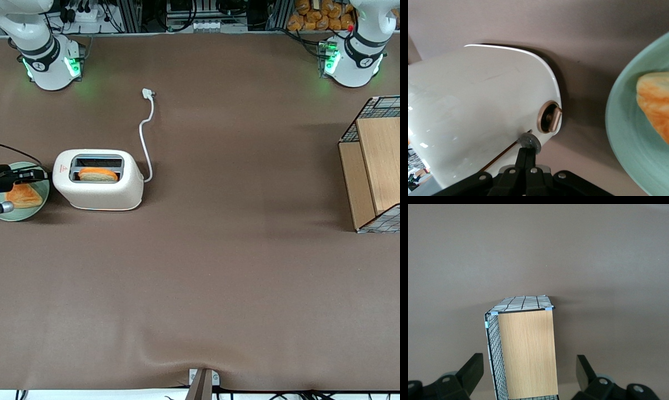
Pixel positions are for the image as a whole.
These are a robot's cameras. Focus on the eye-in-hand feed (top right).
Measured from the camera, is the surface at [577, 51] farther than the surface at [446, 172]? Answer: yes
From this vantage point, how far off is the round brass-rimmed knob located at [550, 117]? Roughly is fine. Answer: Looks like 19 cm.
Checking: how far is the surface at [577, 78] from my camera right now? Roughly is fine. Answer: Its depth is about 20 cm.
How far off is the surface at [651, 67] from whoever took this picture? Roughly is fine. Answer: It's about 13 cm away.
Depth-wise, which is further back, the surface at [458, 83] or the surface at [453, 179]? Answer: The farther one is the surface at [458, 83].
